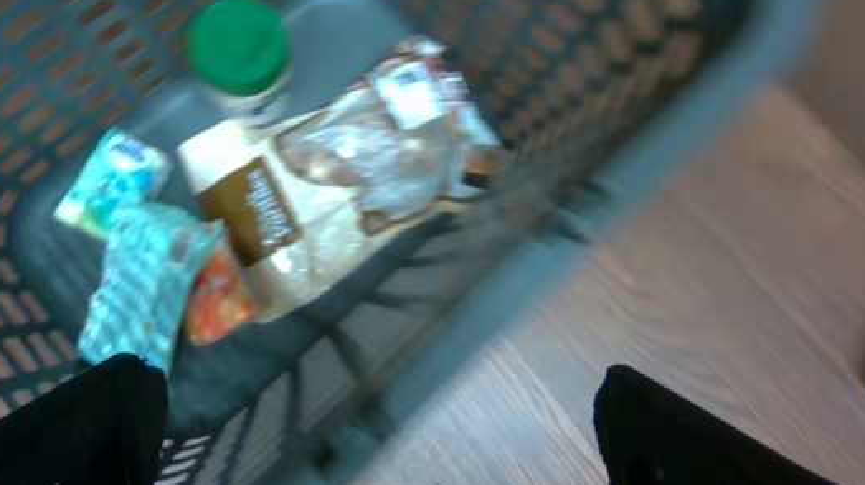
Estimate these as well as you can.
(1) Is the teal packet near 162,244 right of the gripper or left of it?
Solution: left
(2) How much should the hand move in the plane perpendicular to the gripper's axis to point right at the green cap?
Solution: 91mm to the left, 10mm up
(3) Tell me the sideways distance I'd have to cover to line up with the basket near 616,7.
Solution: 129mm to the right
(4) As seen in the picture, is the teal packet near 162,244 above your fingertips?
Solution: yes
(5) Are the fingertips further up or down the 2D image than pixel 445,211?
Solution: down
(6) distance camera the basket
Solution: approx. 285mm
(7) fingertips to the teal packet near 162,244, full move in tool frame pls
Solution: 144mm to the left, 116mm down, 241mm forward
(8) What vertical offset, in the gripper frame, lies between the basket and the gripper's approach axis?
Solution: 38mm up
